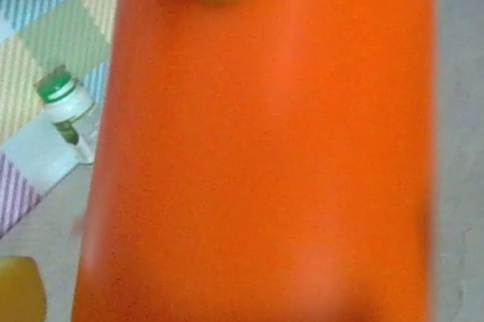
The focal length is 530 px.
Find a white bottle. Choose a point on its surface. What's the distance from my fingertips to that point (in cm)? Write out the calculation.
Where the fingertips would meet: at (300, 285), depth ≈ 9.3 cm
White bottle: at (72, 111), depth ≈ 56.7 cm
Forward = object depth - fingertip depth = 56.7 - 9.3 = 47.4 cm
Right of the fingertips ≈ -24.2 cm
Down from the fingertips ≈ -0.9 cm
Total distance = sqrt(forward^2 + right^2 + down^2) = sqrt(47.4^2 + (-24.2)^2 + (-0.9)^2) = 53.2 cm
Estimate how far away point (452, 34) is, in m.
0.57
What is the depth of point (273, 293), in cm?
6.7
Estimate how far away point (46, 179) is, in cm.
59.7
